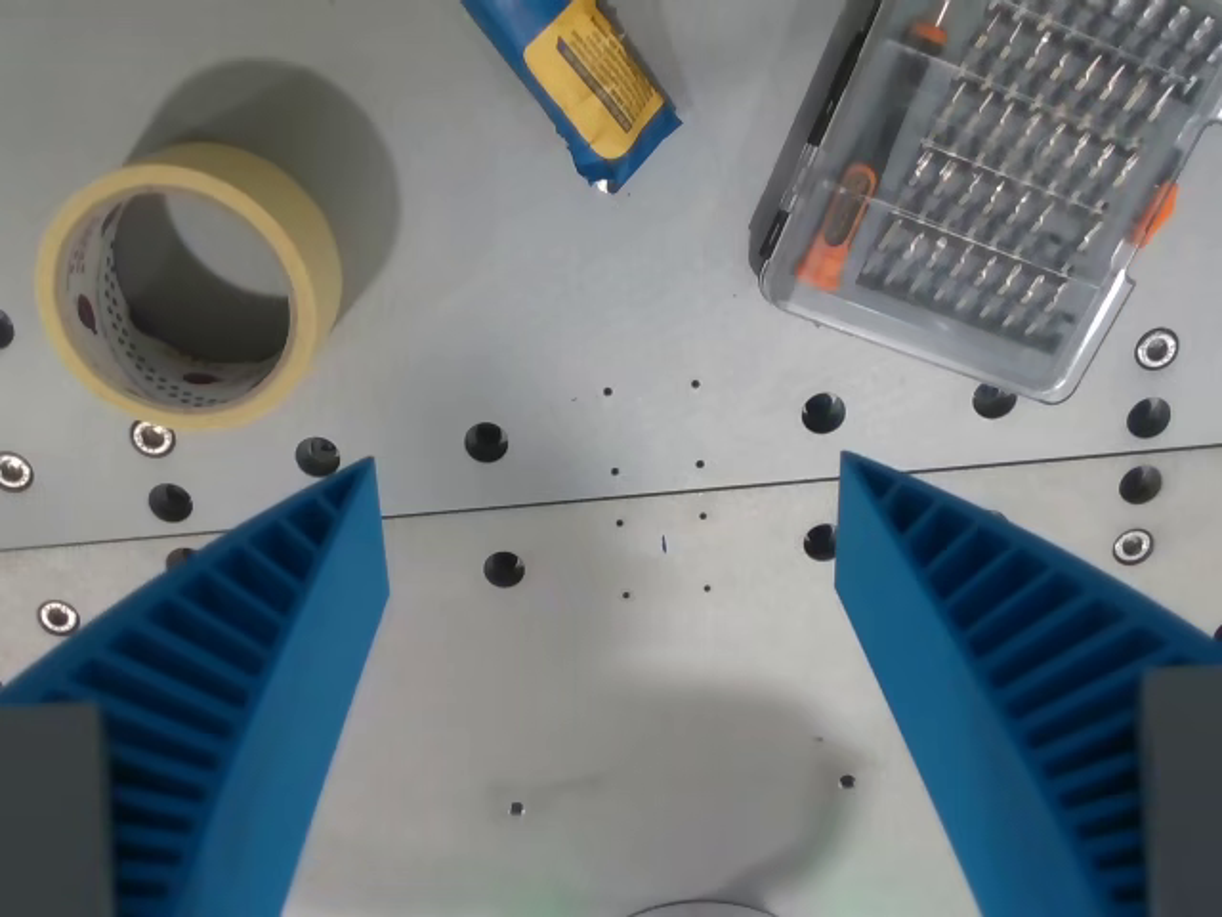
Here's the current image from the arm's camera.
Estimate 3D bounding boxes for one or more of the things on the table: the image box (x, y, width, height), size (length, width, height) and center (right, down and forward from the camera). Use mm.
beige masking tape roll: [36, 143, 306, 287], [96, 91, 52], [-149, -64, 426] mm

